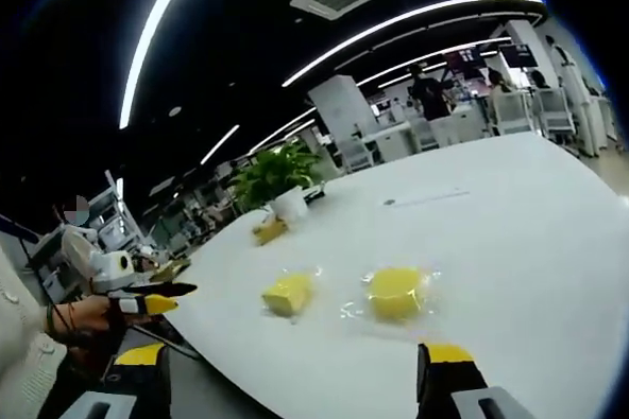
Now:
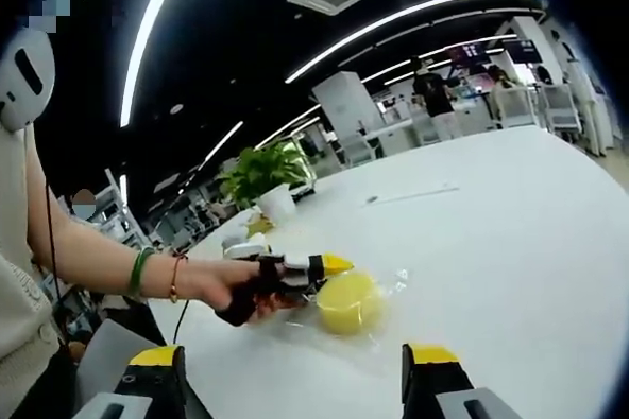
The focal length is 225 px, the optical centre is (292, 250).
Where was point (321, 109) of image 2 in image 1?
[317, 112]
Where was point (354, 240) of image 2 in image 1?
[381, 239]
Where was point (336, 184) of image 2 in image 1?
[345, 187]
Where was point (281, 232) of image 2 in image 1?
[298, 234]
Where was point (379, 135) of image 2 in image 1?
[376, 138]
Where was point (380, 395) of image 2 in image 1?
hidden
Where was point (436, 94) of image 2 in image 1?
[434, 99]
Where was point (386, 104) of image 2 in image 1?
[380, 107]
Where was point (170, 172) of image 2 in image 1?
[165, 175]
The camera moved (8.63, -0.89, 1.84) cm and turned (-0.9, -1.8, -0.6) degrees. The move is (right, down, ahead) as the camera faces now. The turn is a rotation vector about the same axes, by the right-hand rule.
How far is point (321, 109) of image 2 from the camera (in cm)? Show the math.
Match in image 1: (317, 112)
Lens distortion: too large to triangulate
Depth ≈ 471.7 cm
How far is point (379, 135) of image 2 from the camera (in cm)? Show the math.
Match in image 1: (376, 138)
Lens distortion: too large to triangulate
Depth ≈ 273.0 cm
